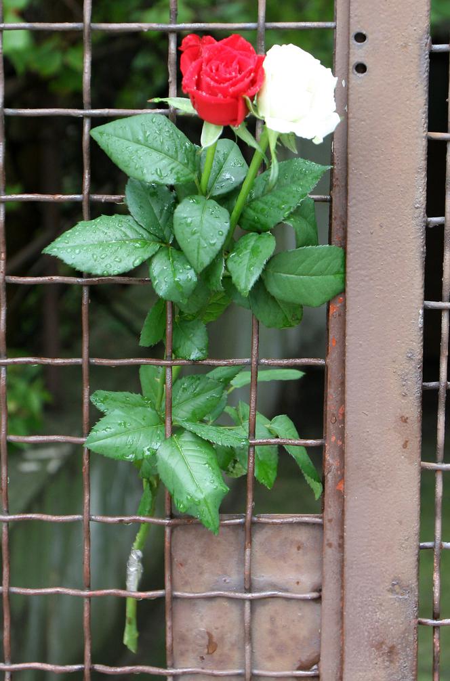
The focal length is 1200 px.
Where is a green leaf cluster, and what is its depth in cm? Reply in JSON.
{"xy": [192, 436], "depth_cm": 79.3}
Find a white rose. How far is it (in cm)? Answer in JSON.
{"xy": [297, 94], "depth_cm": 71.1}
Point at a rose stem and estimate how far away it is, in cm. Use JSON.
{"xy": [139, 547], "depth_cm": 85.3}
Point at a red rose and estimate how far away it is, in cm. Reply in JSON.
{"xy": [220, 77], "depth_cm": 71.3}
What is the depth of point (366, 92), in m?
0.77
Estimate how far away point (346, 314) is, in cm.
78.8
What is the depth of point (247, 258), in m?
0.74
